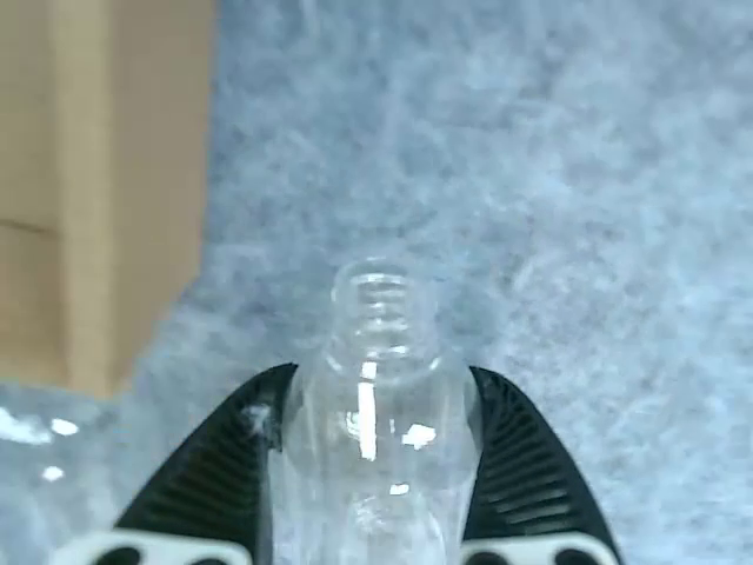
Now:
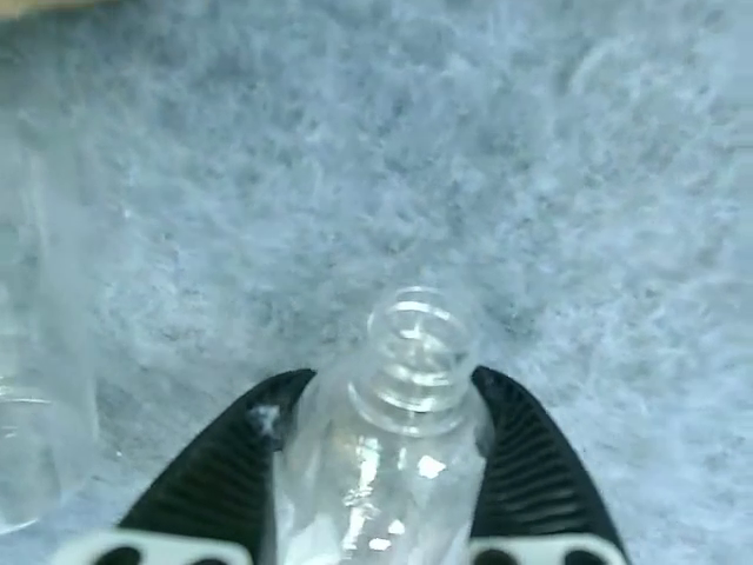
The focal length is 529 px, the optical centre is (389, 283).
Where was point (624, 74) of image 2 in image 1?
[554, 277]
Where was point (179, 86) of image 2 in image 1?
[224, 323]
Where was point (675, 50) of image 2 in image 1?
[589, 258]
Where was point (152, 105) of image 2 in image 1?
[205, 337]
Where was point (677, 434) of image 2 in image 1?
[662, 506]
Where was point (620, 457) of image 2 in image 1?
[620, 528]
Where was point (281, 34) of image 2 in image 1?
[296, 283]
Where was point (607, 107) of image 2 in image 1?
[547, 298]
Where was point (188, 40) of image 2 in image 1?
[227, 295]
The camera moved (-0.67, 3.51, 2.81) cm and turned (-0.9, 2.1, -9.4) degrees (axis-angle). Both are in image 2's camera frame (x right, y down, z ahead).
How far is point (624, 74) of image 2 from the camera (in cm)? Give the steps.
Match in image 1: (554, 277)
Lens distortion: small
With the camera's turn undone = (554, 277) rotated by (0.9, -2.1, 9.4) degrees = (532, 294)
Parallax in y = 294 - 74 = 220 px
Pixels from centre = 294 - 283 = 11 px
Depth = (focal length * move down - pixels from centre * move ahead) / parallax = (529 * 3.51 - 11 * 2.81) / 220 = (1856.79 - 30.91) / 220 = 1825.88 / 220 = 8.3 cm
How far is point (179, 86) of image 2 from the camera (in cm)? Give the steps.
Match in image 1: (224, 323)
Lens distortion: small
With the camera's turn undone = (224, 323) rotated by (0.9, -2.1, 9.4) degrees = (199, 286)
Parallax in y = 286 - 86 = 200 px
Pixels from centre = 286 - 283 = 3 px
Depth = (focal length * move down - pixels from centre * move ahead) / parallax = (529 * 3.51 - 3 * 2.81) / 200 = (1856.79 - 8.43) / 200 = 1848.36 / 200 = 9.2 cm
